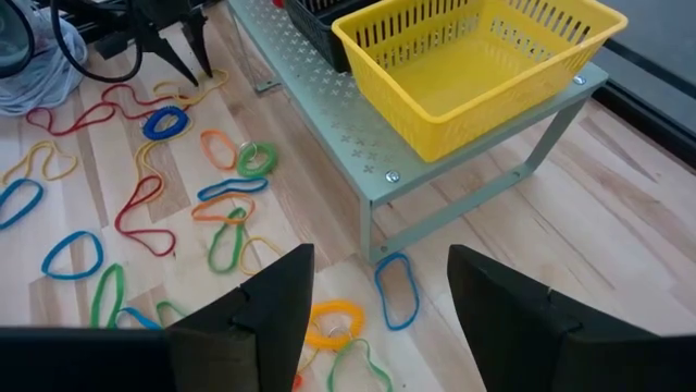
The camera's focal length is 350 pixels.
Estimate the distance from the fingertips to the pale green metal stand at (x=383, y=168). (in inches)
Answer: 5.4 in.
